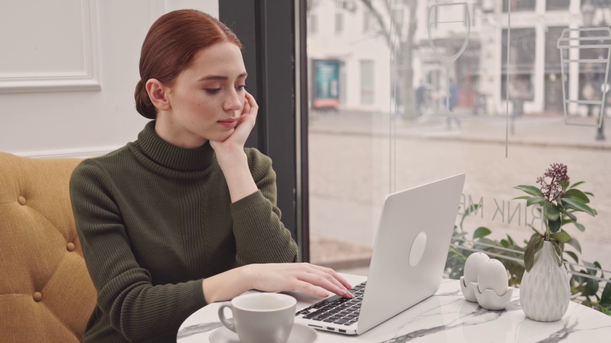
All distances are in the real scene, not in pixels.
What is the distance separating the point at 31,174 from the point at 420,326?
1.13 metres

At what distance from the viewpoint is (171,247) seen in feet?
4.75

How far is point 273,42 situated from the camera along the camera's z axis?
7.97ft

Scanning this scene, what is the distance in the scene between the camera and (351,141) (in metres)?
7.64

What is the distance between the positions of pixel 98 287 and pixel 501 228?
4.08 ft

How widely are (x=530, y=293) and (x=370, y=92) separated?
3356 mm

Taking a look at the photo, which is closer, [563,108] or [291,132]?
[563,108]

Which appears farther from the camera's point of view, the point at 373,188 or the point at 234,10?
the point at 373,188

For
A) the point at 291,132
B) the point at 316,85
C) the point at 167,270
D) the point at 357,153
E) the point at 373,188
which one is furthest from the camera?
the point at 357,153

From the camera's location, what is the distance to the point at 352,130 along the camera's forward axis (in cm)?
745

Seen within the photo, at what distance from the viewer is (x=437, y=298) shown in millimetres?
1230

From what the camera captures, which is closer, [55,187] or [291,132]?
[55,187]

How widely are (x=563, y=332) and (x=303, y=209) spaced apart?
1.60 metres

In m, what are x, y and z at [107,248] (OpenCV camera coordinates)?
(-0.43, 0.17, 1.33)

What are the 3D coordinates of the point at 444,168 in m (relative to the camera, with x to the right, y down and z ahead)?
(0.58, -0.01, 2.53)

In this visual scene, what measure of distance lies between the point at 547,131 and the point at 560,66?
209 millimetres

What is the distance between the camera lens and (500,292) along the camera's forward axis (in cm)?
115

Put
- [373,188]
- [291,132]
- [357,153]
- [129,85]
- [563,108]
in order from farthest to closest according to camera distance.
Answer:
[357,153], [373,188], [291,132], [129,85], [563,108]

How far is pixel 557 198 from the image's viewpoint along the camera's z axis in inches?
45.1

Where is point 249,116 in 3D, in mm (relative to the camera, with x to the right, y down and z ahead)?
(-149, -149, 1643)

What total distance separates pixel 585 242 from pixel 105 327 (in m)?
1.36

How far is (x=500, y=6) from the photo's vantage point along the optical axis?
6.22ft

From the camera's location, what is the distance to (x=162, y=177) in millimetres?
1494
